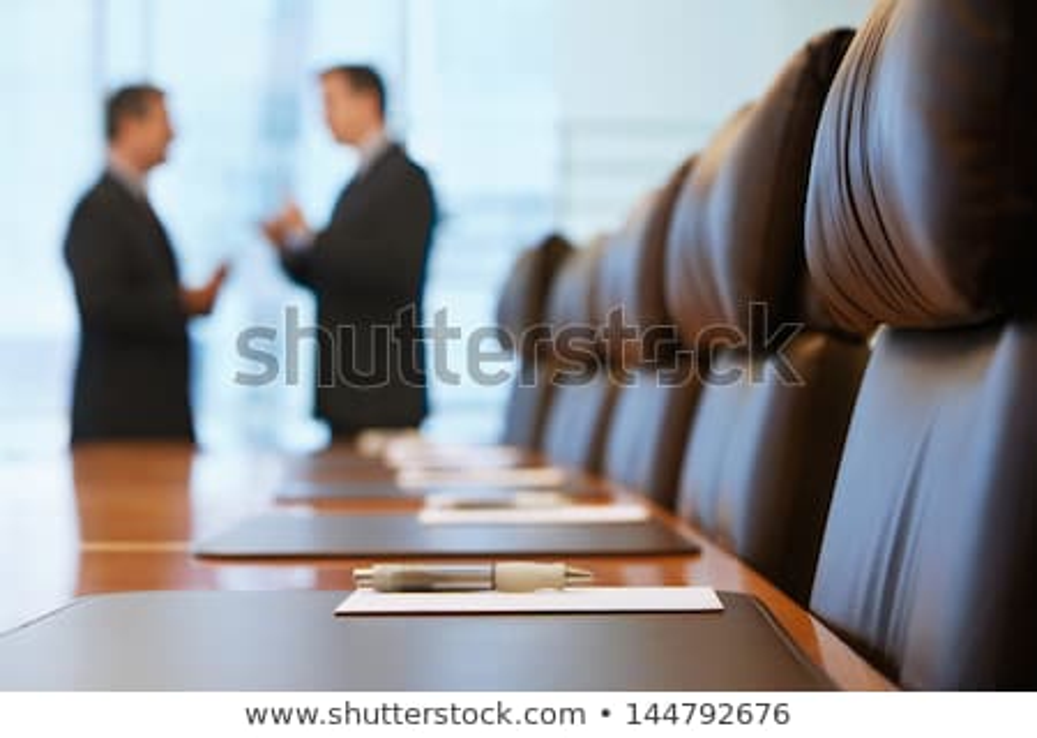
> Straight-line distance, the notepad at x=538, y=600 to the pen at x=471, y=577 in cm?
6 cm.
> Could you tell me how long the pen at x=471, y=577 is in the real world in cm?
15 cm.
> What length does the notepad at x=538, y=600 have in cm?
22 cm.
